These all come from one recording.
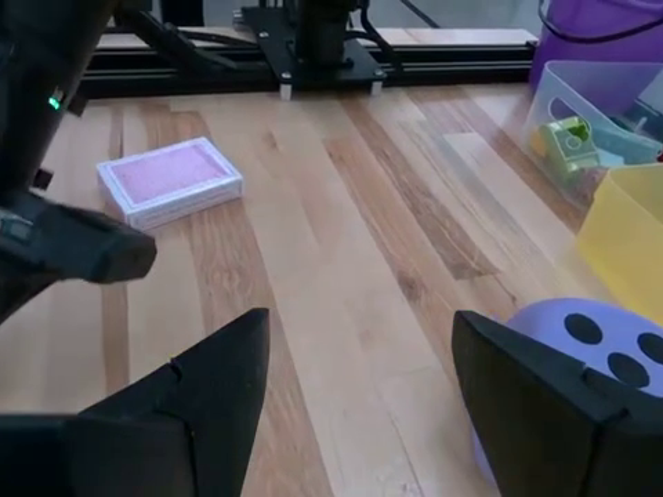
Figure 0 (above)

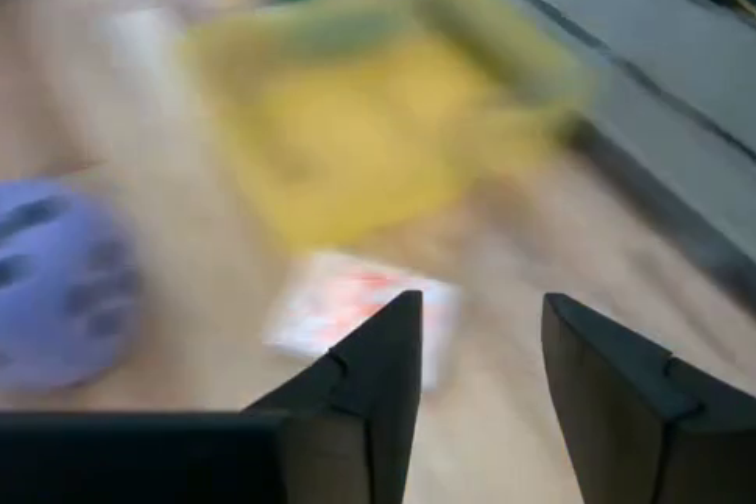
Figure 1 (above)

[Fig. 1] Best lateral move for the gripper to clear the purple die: right.
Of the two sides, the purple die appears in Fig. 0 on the right.
